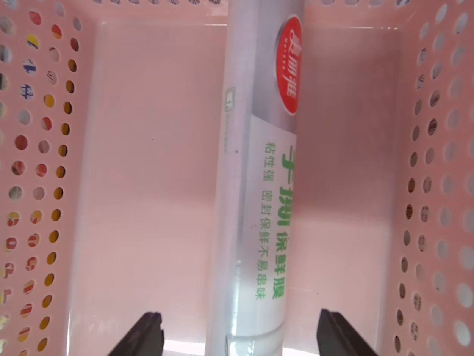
[INFO] wrist-cam TCP alignment to the white plastic wrap roll at (256,158) (inches): right 0.4, then up 1.5
[INFO] jaws-to-pink basket at (449,158) translation (inches): right 4.2, then up 1.6, then forward 2.3
[INFO] the white plastic wrap roll at (256,158) forward offset from the fingertips along the gripper's pointing direction (inches): 2.7
